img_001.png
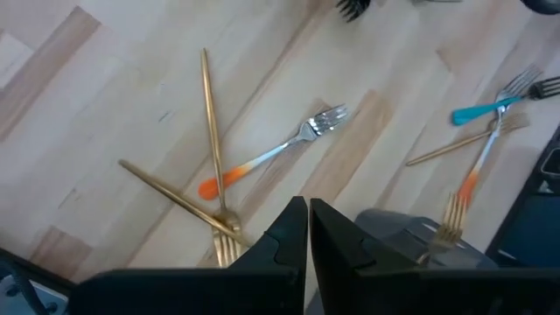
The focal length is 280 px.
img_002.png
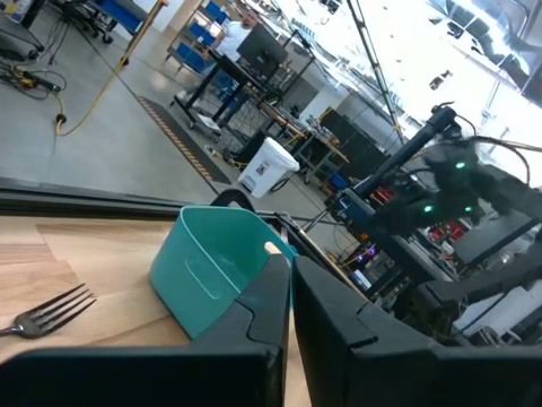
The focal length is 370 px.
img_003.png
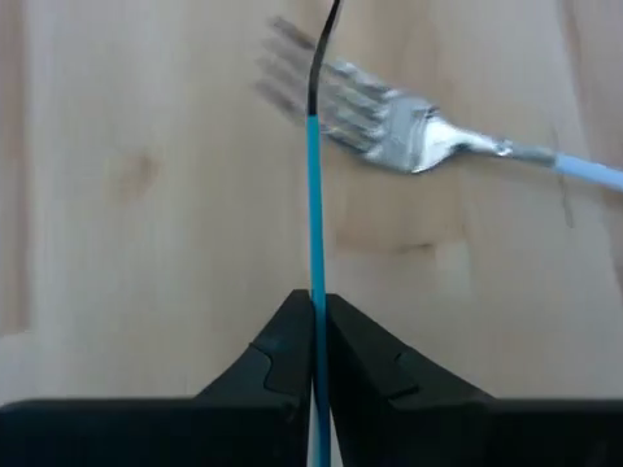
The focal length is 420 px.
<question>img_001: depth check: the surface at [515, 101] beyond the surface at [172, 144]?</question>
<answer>yes</answer>
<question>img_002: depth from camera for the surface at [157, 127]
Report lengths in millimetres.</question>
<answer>3799</answer>
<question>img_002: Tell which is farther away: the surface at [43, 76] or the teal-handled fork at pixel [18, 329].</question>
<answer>surface at [43, 76]</answer>
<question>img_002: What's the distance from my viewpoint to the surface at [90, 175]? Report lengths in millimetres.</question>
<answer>2204</answer>
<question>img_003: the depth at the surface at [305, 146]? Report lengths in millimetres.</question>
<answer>133</answer>
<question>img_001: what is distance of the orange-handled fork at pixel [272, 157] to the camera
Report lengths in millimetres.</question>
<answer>295</answer>
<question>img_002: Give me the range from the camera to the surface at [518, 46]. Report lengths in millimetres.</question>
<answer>3403</answer>
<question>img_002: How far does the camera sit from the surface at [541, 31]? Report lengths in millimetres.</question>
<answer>3124</answer>
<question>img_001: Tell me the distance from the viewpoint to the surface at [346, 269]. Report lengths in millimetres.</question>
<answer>63</answer>
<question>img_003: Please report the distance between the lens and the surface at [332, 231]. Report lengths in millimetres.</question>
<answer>129</answer>
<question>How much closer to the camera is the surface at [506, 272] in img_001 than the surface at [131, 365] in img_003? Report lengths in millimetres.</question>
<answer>81</answer>
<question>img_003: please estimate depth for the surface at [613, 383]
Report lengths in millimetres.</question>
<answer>132</answer>
